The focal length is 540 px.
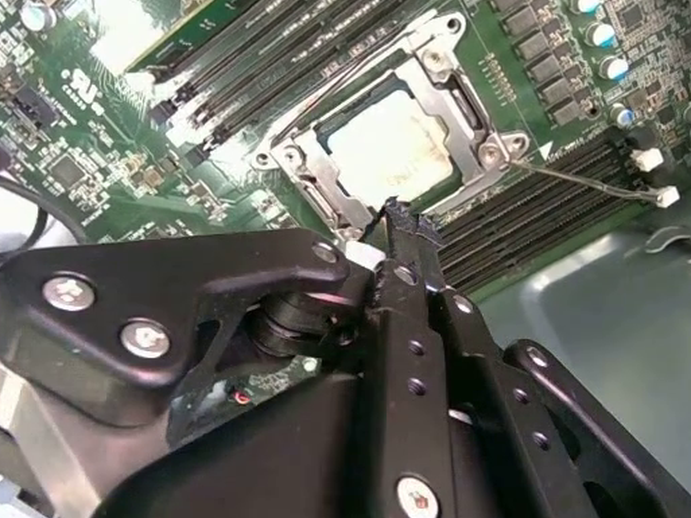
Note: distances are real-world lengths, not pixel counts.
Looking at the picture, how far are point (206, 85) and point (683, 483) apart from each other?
21.3cm

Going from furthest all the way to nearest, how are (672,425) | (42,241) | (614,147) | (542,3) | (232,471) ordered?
1. (42,241)
2. (614,147)
3. (542,3)
4. (672,425)
5. (232,471)

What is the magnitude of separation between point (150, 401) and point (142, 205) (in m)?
0.193

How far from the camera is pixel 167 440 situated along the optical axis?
7.1 cm

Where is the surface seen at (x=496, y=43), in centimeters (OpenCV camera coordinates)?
(5.8, -8.3, 20.6)

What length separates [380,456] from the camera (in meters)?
0.065

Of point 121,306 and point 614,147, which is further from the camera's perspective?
point 614,147

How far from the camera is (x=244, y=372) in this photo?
0.341 feet

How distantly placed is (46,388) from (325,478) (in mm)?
37

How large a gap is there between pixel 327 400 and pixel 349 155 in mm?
155

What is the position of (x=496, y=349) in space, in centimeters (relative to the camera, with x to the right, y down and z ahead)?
(3.3, 2.0, 11.4)

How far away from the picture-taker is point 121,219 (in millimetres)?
247

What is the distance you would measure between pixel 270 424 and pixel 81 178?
20.5 cm

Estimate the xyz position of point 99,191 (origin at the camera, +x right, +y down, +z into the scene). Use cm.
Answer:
(-11.0, -3.0, 24.1)

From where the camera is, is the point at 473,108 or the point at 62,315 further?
the point at 473,108

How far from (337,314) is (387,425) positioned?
4.3 centimetres

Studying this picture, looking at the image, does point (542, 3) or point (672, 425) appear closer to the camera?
point (672, 425)

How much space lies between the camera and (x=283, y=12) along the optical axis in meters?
0.200

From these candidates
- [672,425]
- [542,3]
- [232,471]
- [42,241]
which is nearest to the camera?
[232,471]

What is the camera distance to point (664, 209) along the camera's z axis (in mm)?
235

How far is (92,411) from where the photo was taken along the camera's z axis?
67mm

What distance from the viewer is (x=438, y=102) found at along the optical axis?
0.692 feet

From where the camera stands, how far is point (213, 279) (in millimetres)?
88
